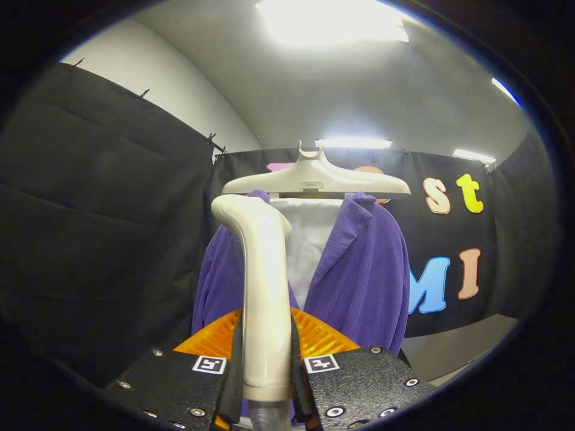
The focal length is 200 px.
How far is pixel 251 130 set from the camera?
9.765 feet

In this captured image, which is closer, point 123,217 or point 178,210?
point 123,217

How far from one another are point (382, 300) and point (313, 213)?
19.8 cm

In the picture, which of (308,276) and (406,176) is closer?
(308,276)

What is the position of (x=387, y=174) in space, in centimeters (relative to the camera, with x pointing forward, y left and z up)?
(93.5, -54.0, 25.3)

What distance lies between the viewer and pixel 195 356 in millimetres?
56

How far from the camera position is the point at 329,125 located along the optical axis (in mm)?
2690

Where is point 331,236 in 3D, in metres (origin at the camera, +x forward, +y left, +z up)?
(0.290, -0.067, -0.035)

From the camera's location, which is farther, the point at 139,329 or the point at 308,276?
the point at 139,329

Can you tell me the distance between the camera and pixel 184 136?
36.30 inches

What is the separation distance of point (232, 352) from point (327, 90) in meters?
2.687

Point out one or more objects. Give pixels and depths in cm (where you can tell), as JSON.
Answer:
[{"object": "white panel", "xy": [310, 239], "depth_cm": 31.0}, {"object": "steamer", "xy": [262, 287], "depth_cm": 11.4}, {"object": "pale hanger", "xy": [316, 176]}, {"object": "pale ceiling", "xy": [355, 90], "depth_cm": 181.7}, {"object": "purple jacket", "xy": [367, 275], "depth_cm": 25.6}]

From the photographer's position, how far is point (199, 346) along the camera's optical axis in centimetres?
7.1

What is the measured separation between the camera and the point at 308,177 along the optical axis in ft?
1.233

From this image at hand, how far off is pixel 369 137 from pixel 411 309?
3000mm

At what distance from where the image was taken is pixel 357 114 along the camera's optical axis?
2.310m

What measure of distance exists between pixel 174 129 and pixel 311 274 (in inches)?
41.80

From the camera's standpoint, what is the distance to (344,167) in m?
0.968
